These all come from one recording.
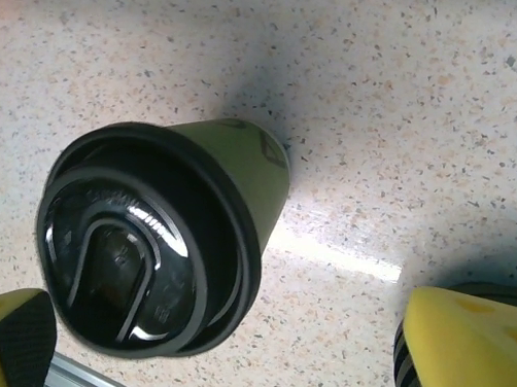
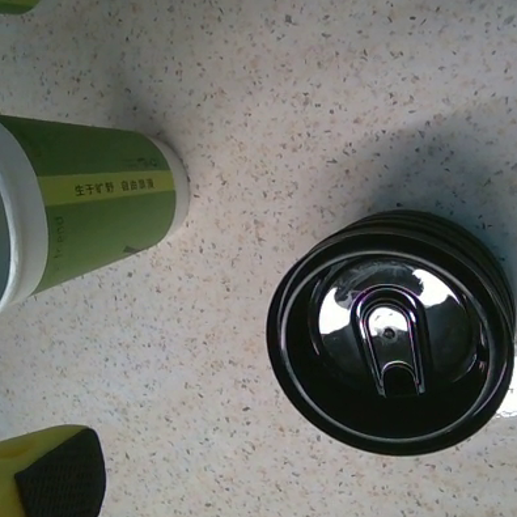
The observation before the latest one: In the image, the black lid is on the left.
